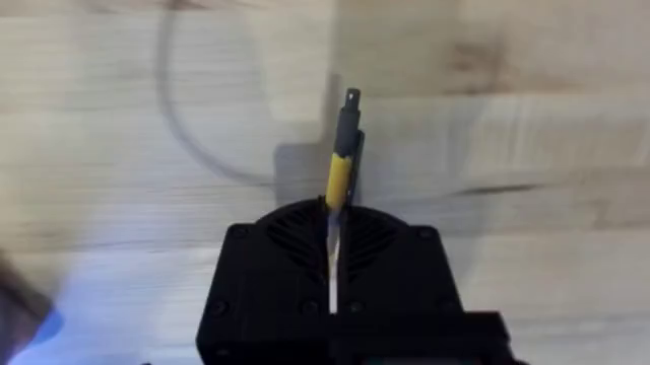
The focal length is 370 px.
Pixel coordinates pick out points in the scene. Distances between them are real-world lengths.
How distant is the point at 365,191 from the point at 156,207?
0.125m

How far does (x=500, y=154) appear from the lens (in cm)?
21.6

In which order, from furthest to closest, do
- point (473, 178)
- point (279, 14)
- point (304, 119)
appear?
1. point (473, 178)
2. point (304, 119)
3. point (279, 14)

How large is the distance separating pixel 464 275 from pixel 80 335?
27.5 centimetres

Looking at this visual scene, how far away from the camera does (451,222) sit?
0.237 meters

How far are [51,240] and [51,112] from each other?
8.6 cm

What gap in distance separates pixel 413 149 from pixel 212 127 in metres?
0.112

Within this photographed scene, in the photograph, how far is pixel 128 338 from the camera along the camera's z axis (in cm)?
26.9

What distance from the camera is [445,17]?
0.589 ft

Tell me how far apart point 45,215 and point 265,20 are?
175 millimetres

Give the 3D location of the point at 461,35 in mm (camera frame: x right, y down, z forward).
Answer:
(65, -70, 184)

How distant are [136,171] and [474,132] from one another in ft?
0.631

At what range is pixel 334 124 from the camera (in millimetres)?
203

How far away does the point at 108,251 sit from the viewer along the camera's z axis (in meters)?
0.235

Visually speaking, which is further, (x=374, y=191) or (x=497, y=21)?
(x=374, y=191)

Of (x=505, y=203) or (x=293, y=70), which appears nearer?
(x=293, y=70)

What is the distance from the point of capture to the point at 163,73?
186mm

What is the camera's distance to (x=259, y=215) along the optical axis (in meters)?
0.228

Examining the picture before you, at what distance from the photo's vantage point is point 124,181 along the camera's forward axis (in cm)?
21.3

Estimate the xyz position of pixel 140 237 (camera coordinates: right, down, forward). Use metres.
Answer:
(-0.117, 0.038, 0.231)

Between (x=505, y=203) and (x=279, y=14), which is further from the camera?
(x=505, y=203)

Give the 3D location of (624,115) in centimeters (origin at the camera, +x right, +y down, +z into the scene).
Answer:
(16.6, -3.5, 20.8)

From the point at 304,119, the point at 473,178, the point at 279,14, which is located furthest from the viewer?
the point at 473,178
